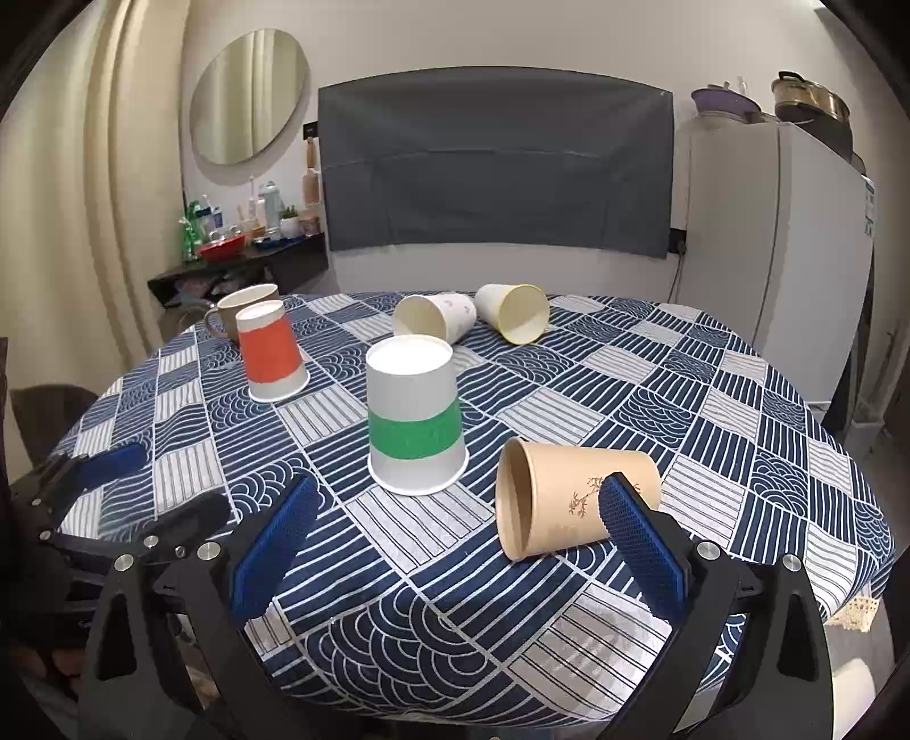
Input: In image pixel coordinates, with x growing rightward, does the tan paper cup located at column 569, row 496 have a larger x value than the red-banded cup located at column 271, row 356?
Output: Yes
Input: Suppose you list the objects from nearest to farthest relative to the camera. Is the red-banded cup located at column 271, row 356 listed earlier than the green-banded cup located at column 413, row 416?
Output: No
Input: Using only one horizontal arrow key, which one, left or right, walks a crosshair from the green-banded cup located at column 413, row 416 onto the red-banded cup located at column 271, row 356?
Output: Left
Input: If the green-banded cup located at column 413, row 416 is going to bump into the tan paper cup located at column 569, row 496 by moving sideways, it has to move which way in the picture, left or right?
Output: Right
